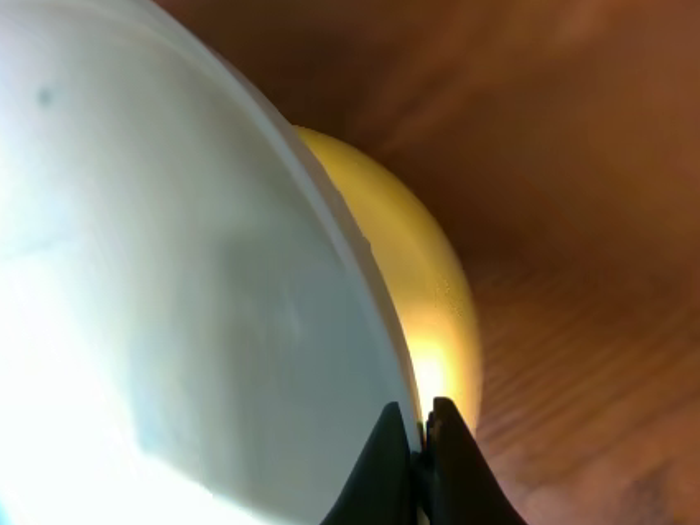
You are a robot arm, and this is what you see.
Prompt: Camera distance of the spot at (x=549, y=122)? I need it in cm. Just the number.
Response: 24.3

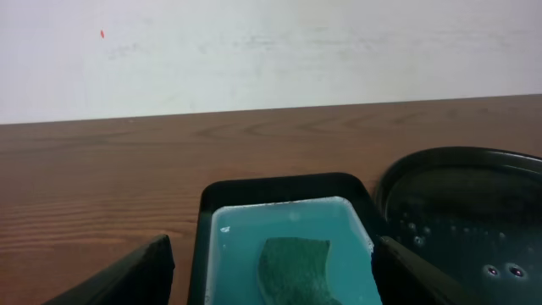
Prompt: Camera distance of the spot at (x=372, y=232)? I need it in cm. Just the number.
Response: 29.4

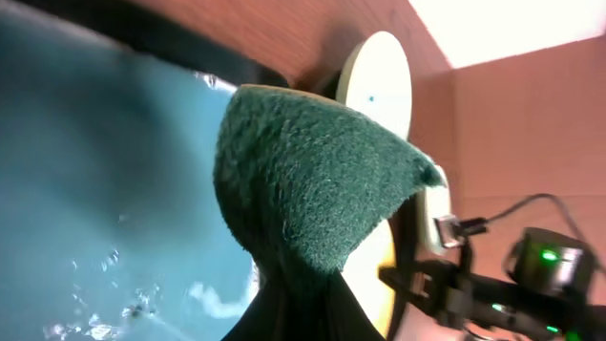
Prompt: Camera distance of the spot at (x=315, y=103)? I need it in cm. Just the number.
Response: 8.8

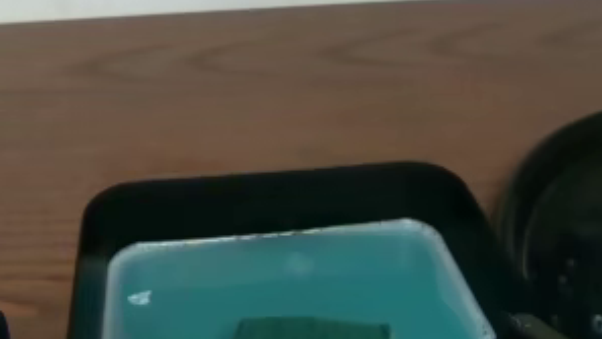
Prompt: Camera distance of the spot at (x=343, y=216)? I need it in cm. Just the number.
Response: 35.0

